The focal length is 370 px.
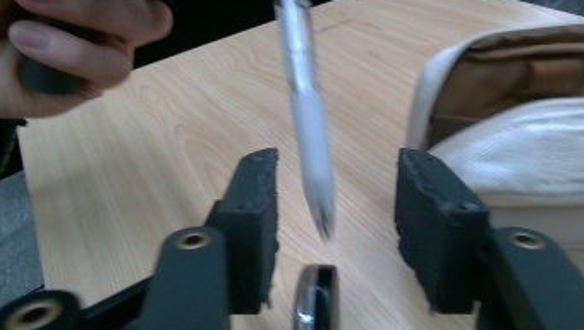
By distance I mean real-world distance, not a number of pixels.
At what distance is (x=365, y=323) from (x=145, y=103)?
30.2cm

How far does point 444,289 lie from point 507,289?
1.7 cm

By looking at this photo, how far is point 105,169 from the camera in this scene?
31.3 centimetres

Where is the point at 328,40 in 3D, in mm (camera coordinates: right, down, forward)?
(45, -151, 447)

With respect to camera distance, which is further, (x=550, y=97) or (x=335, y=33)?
(x=335, y=33)

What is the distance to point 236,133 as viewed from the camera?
33.0cm

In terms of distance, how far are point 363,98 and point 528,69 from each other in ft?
0.548

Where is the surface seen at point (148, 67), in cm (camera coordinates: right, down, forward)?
(-16.8, -11.5, 44.3)

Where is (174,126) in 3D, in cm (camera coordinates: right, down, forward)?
(-10.8, -3.6, 34.8)

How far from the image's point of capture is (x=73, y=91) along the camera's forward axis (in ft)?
0.574

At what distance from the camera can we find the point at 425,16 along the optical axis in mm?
472

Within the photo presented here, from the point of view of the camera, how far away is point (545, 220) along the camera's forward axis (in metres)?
0.187

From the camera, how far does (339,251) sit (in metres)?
0.229

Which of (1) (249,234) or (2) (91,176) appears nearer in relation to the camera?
(1) (249,234)

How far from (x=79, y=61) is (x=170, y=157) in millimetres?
161

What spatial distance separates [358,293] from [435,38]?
334 millimetres

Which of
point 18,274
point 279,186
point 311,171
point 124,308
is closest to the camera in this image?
point 124,308

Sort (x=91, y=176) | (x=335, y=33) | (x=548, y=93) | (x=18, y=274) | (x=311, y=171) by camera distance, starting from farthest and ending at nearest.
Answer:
(x=18, y=274), (x=335, y=33), (x=91, y=176), (x=548, y=93), (x=311, y=171)

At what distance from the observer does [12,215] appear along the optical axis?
4.061 feet

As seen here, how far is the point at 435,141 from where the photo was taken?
210mm

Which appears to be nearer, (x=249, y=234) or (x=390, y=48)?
(x=249, y=234)

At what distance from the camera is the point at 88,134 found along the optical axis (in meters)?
0.354

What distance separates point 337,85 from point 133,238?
23.0cm
